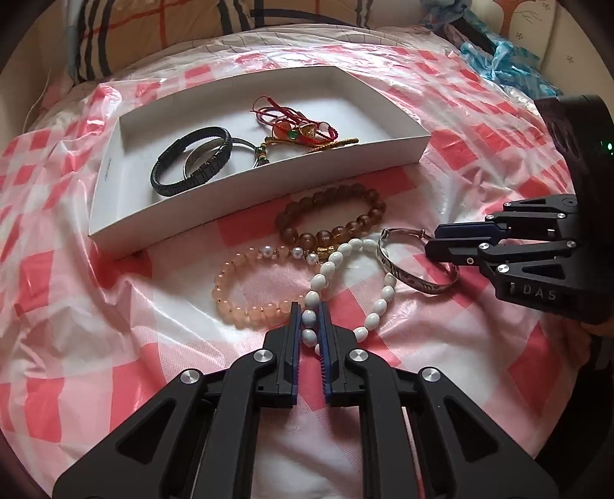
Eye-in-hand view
> Work out how far the spot at <321, 432> is from the camera's viewpoint.
77mm
> From the viewpoint of this shot, is the spot at <318, 402> under 40mm away?
no
> Is the spot at <489, 241> less than 200mm away from where the picture was taken?
yes
> Which is at a greater distance from the camera, the spot at <119, 280> or the spot at <352, 146>?
the spot at <352, 146>
> Distance of the spot at <181, 269> relative to the spot at <352, 146>?
143mm
> what is distance between the spot at <321, 432> and the spot at <489, 241>
143mm
> Work out how far the spot at <181, 269> is from the camera's viewpoint.
137mm
